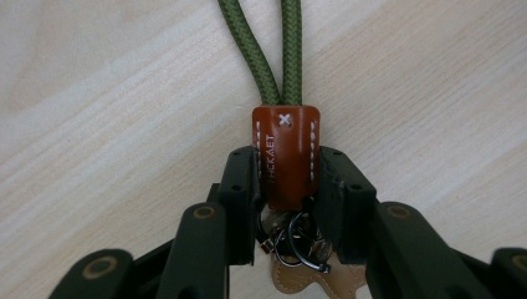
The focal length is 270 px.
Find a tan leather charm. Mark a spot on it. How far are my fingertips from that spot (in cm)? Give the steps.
Where the fingertips would meet: pixel (286, 167), depth ≈ 11.4 cm
Tan leather charm: pixel (286, 138), depth ≈ 8.7 cm
Forward = object depth - fingertip depth = 8.7 - 11.4 = -2.7 cm
Right of the fingertips ≈ -0.2 cm
Down from the fingertips ≈ -1.1 cm
Total distance = √(forward² + right² + down²) = √((-2.7)² + (-0.2)² + (-1.1)²) = 2.9 cm
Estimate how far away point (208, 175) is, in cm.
11.4
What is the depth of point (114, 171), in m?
0.111
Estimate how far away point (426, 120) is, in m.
0.116
